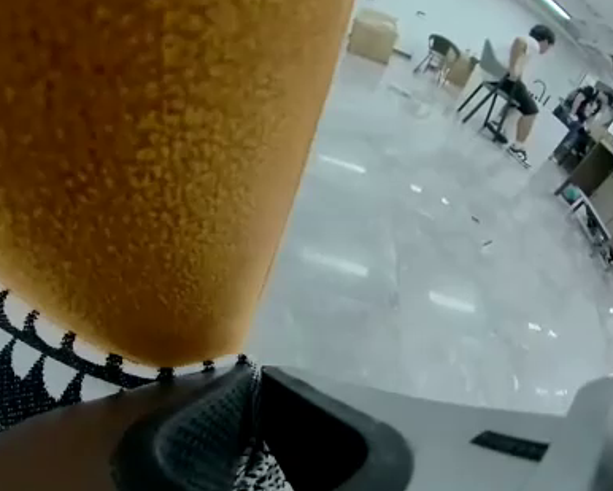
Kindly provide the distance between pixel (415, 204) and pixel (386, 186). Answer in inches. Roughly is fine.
5 in
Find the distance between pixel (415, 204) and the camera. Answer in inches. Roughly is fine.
34 in
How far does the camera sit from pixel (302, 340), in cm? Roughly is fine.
45 cm
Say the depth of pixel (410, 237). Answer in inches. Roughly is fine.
29 in
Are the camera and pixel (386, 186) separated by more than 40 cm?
yep
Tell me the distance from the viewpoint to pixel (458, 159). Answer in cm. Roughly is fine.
130 cm
